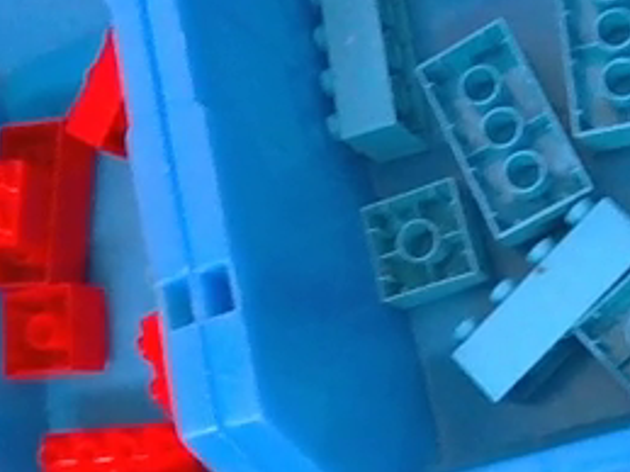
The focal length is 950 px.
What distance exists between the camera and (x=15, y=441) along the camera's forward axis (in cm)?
34.8

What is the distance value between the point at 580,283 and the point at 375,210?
0.234 ft

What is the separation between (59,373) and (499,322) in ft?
0.55

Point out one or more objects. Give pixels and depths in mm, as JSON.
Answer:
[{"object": "red legos", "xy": [49, 288], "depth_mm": 350}]

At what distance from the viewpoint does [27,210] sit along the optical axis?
34.7 cm

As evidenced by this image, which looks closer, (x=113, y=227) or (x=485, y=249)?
(x=485, y=249)

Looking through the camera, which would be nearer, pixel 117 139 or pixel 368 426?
pixel 368 426

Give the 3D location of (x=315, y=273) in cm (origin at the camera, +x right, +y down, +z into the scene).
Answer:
(0.0, 1.0, 25.4)

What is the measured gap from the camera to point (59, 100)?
0.40m

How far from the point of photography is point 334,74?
0.30 metres

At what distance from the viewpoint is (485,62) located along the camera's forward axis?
30.1cm

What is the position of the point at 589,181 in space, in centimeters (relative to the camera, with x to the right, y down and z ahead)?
(7.9, -1.6, 26.9)

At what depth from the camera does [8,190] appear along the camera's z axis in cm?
34.5

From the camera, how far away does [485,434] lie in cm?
29.2

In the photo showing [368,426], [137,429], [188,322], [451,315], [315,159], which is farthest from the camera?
[137,429]

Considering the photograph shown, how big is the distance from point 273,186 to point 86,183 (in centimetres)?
14.3

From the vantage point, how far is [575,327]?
0.26 meters

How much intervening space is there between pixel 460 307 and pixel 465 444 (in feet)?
0.14
